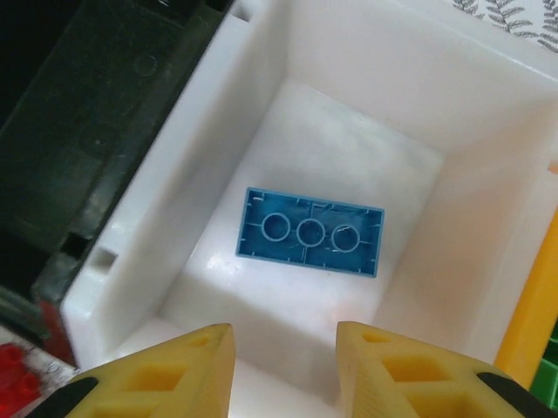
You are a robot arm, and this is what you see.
estimated width of the blue lego @ <285, 228> = 27 millimetres
longest side of the blue lego @ <285, 228> = 57 millimetres
lens-to-white container @ <405, 108> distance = 155 millimetres
